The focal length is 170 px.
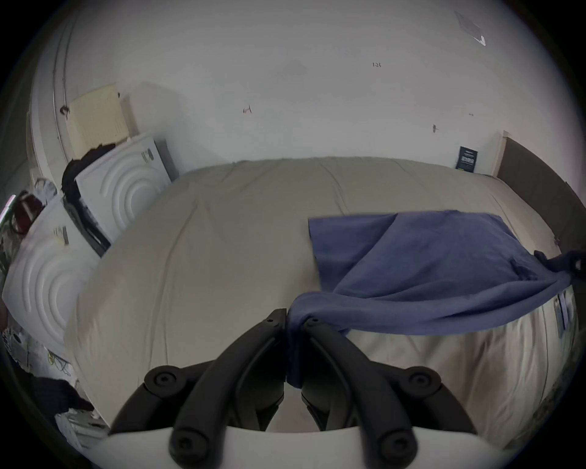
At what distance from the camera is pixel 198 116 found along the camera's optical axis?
74.9cm

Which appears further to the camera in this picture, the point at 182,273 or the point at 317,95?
the point at 317,95

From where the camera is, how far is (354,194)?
447 millimetres

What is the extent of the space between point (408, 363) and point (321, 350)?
0.21 m

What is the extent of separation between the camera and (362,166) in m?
0.59

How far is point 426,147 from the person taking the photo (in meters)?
0.69

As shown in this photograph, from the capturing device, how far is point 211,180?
0.66 m

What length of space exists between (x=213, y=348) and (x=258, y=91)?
0.98m

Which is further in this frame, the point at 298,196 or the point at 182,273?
the point at 298,196

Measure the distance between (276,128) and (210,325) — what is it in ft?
2.90

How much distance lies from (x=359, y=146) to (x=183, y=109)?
1033 millimetres

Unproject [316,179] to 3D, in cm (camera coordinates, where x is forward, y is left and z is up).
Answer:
(53.5, -7.5, 17.8)

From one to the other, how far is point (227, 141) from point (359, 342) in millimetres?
1053

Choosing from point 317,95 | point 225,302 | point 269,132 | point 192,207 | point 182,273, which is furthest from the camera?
point 269,132

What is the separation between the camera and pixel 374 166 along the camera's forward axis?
0.58m

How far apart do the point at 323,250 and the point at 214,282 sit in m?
0.21

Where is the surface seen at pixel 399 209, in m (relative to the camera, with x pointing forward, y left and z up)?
(0.381, -0.266, 0.066)

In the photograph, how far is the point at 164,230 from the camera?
1.454 feet

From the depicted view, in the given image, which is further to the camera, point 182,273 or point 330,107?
point 330,107

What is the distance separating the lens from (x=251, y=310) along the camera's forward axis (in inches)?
9.94

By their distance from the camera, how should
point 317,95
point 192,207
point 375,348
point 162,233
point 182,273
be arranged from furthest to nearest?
point 317,95 → point 192,207 → point 162,233 → point 182,273 → point 375,348

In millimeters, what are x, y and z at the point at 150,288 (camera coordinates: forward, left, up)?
(294, 325, -121)

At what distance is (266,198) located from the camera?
1.582 ft
